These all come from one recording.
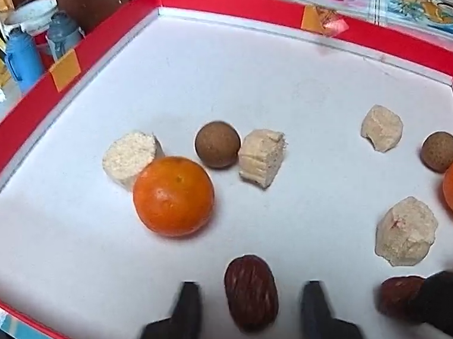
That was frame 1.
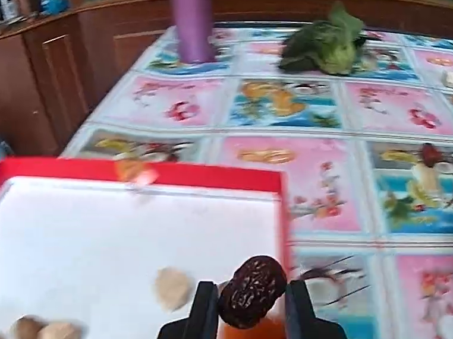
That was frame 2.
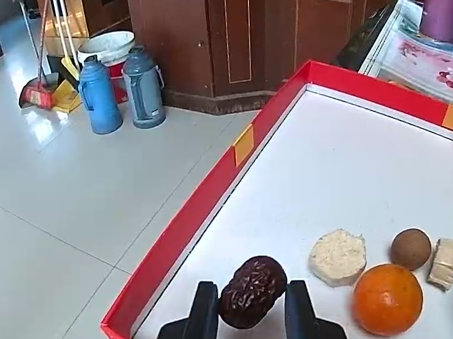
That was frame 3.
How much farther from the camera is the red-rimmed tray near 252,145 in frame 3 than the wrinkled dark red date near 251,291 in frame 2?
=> 11.4 cm.
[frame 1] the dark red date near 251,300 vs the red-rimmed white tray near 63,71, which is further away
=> The red-rimmed white tray.
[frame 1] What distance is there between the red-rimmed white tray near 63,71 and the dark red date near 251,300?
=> Around 17.4 cm.
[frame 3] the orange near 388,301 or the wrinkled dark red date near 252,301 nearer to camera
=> The wrinkled dark red date.
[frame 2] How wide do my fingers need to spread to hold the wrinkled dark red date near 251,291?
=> Around 1.7 cm.
